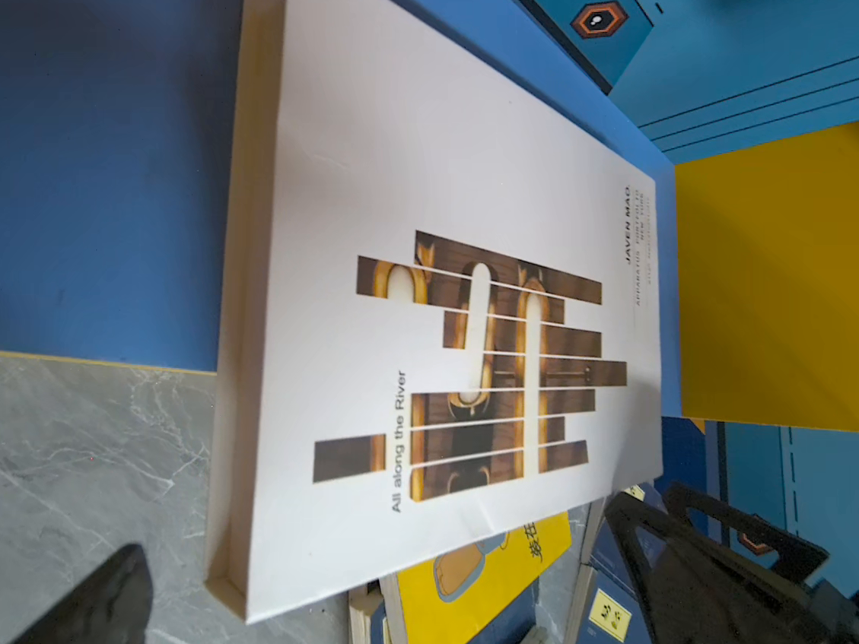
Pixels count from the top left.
Which ways, and how much each, should the gripper shift so its fingertips land on the large white book near (445, 188)?
You'd move 1.7 centimeters right, 3.1 centimeters up and 12.1 centimeters forward.

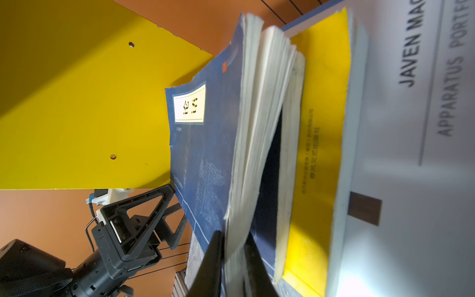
Which ways, and how much each, should the gripper shift so its fingertips land on the yellow-labelled navy book near (205, 144)?
You'd move 1.8 centimeters left, 3.0 centimeters up and 5.3 centimeters forward.

